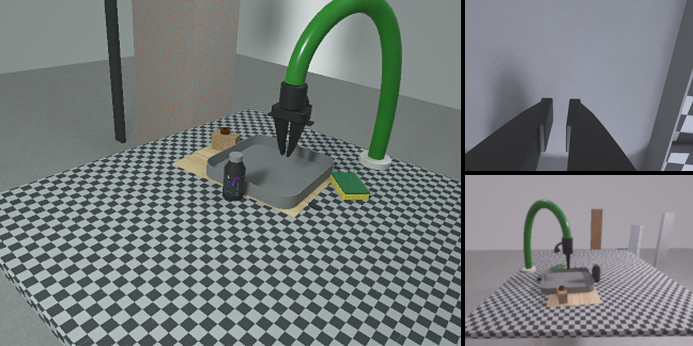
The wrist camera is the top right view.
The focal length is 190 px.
Q: Estimate the distance between the camera and the plug near (681, 147). Use inches.
A: 7.9
Q: what is distance of point (639, 163) to the camera
Use inches.
A: 8.4
Q: Quick one: depth of the tray near (584, 62)? Use inches.
A: 6.6
